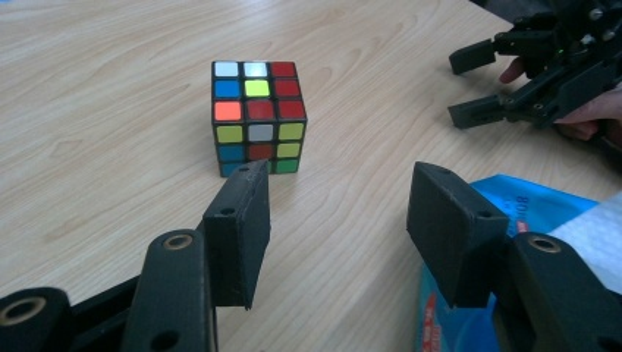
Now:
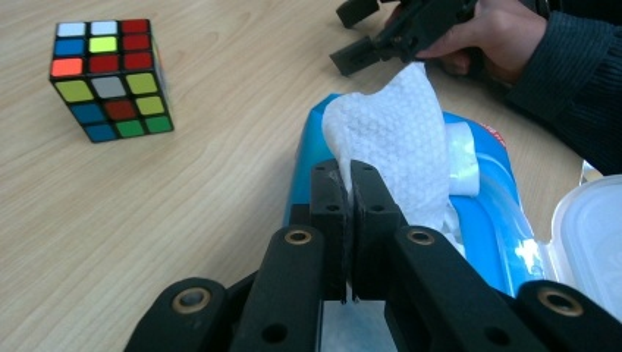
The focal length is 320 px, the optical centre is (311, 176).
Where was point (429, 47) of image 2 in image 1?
[565, 116]
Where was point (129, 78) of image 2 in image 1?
[282, 126]
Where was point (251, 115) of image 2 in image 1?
[370, 162]
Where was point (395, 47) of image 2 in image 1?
[530, 113]
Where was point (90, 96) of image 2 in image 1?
[240, 139]
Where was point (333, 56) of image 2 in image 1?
[452, 108]
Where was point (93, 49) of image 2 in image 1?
[248, 92]
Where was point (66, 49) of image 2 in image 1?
[224, 90]
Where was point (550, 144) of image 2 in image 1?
out of view
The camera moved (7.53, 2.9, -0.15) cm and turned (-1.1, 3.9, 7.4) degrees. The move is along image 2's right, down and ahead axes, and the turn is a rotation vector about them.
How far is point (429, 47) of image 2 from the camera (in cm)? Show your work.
Match in image 1: (565, 116)
Lens distortion: small
Without the rotation = (565, 116) rotated by (1.1, -3.9, -7.4) degrees = (523, 83)
Shift in x = 523 − 429 = 94 px
Pixels from centre = 523 − 311 = 212 px
Depth = (focal length × move right − pixels from centre × move ahead) / shift = (320 × 7.53 − 212 × (-0.15)) / 94 = (2409.6 − (-31.8)) / 94 = 2441.4 / 94 = 26.0 cm
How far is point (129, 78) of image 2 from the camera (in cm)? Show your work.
Match in image 1: (282, 126)
Lens distortion: small
Without the rotation = (282, 126) rotated by (1.1, -3.9, -7.4) degrees = (253, 125)
Shift in x = 253 − 129 = 124 px
Pixels from centre = 253 − 311 = -58 px
Depth = (focal length × move right − pixels from centre × move ahead) / shift = (320 × 7.53 − (-58) × (-0.15)) / 124 = (2409.6 − 8.7) / 124 = 2400.9 / 124 = 19.4 cm
